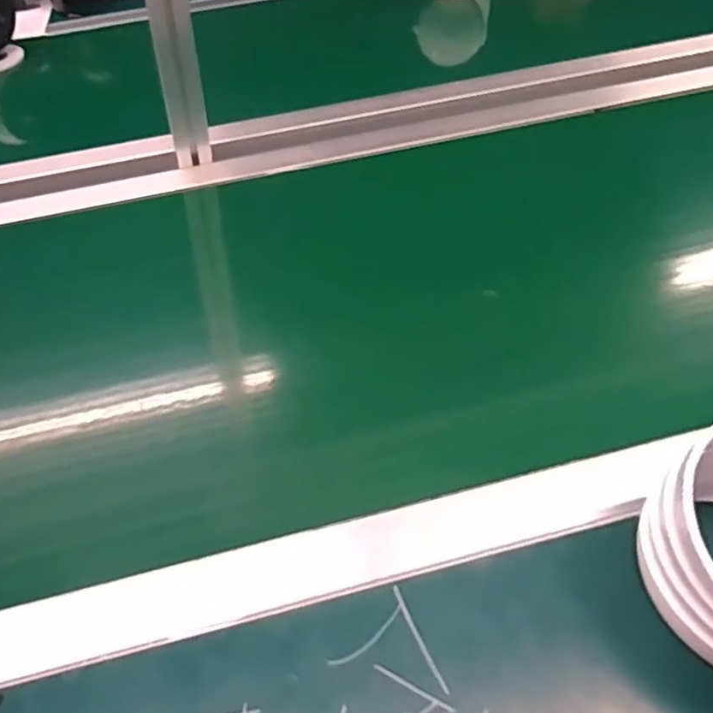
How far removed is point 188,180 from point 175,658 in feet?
1.661

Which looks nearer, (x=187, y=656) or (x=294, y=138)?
(x=187, y=656)

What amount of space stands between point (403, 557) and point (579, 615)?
99mm

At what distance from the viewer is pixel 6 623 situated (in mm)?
371

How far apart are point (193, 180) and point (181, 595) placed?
47.4cm

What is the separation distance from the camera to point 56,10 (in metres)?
1.004

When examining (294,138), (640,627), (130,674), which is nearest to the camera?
(130,674)

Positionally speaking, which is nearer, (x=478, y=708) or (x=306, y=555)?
(x=478, y=708)

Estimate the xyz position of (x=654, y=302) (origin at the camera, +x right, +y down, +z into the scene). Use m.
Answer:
(0.690, -0.151, 1.648)

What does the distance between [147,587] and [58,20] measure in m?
1.054

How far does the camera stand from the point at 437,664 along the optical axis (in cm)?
37.4

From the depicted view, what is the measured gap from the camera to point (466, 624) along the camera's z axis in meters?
0.390

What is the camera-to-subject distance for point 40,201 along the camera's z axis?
66.1 centimetres

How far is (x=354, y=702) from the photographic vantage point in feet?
1.176

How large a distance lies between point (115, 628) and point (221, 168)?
507 mm

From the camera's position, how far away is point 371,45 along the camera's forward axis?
1.081 m

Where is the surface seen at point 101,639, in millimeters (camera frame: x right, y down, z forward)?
(-151, 159, 365)

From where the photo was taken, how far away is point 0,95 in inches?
34.96

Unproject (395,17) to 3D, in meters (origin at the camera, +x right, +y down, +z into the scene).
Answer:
(0.059, -0.615, 1.082)

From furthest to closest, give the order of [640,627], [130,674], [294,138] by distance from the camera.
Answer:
[294,138], [640,627], [130,674]

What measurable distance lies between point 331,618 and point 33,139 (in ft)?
3.155

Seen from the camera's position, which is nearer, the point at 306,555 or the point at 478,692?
the point at 478,692

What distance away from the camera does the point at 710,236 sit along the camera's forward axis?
62.00 inches
